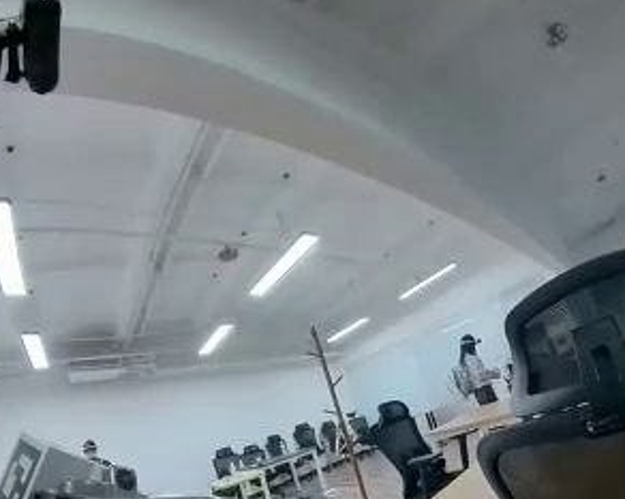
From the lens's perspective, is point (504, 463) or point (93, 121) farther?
point (93, 121)

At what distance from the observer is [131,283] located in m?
3.794

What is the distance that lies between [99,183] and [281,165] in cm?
168.9

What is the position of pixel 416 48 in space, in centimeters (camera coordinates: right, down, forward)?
(81.2, -165.2, 249.1)

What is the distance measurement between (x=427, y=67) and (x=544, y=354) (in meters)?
2.888

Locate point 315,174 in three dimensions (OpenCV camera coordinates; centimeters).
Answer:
(3.4, -81.1, 357.1)

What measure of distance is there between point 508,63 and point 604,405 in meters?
3.407

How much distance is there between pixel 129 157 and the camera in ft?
8.082

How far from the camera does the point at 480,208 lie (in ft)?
7.276

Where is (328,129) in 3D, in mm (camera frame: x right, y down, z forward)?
(63, -478, 1305)

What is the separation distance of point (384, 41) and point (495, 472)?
2.805 meters

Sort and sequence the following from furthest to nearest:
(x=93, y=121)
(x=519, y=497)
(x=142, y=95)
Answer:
(x=93, y=121) > (x=142, y=95) > (x=519, y=497)

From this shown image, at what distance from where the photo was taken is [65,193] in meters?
2.456

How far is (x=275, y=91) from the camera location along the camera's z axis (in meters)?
1.096

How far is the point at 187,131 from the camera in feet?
8.173

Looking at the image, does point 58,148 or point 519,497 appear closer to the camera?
point 519,497

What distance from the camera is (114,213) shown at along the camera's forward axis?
2.852 metres

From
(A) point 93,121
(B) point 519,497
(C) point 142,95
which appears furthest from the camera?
(A) point 93,121

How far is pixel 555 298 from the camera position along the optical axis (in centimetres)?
41.3

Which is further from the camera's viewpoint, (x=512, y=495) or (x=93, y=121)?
(x=93, y=121)

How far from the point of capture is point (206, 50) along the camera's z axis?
3.116ft

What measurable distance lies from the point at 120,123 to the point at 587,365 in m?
2.791

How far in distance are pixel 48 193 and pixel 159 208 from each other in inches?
39.89
